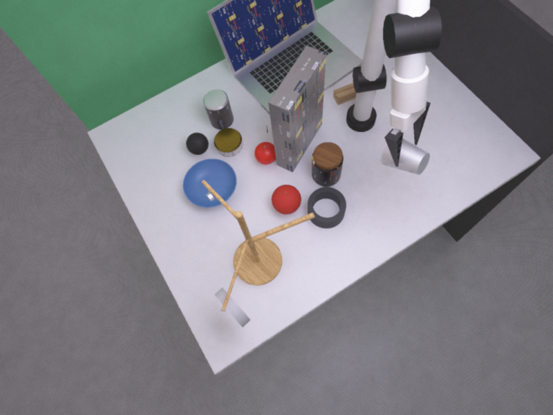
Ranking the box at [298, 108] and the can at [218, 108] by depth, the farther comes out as the can.
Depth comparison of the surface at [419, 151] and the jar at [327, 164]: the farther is the jar at [327, 164].
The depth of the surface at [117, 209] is 206.3 centimetres.
